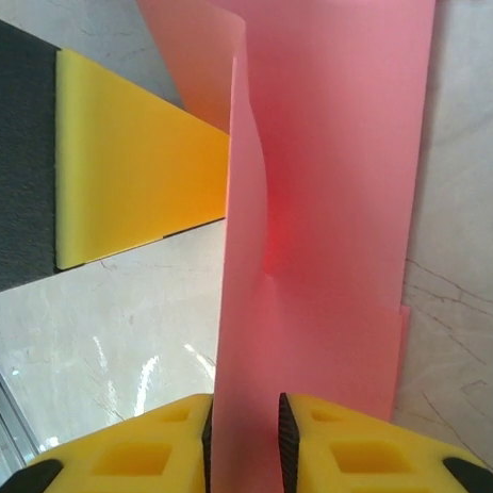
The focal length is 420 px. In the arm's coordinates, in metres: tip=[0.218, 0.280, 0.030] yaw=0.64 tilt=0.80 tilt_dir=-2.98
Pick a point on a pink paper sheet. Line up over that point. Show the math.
Pink paper sheet: pixel (319, 109)
Spot straight below the gripper: (249, 414)
Offset right in the picture ≈ 0.004 m
Offset up in the picture ≈ 0.068 m
Picture right, in the arm's axes = (cos(yaw), sin(yaw)) = (cos(0.64), sin(0.64)) = (0.802, 0.597)
Picture up, in the arm's axes = (-sin(yaw), cos(yaw)) = (-0.597, 0.802)
Move = offset right × picture right + offset up × picture up = 0.004 × (0.802, 0.597) + 0.068 × (-0.597, 0.802) = (-0.037, 0.057) m
Target = tip + move = (0.218, 0.280) + (-0.037, 0.057) = (0.181, 0.337) m
Length of the move = √((-0.037)² + 0.057²) = 0.068 m
Already lined up (within 0.02 m)? 0.068 ≥ 0.02, so no
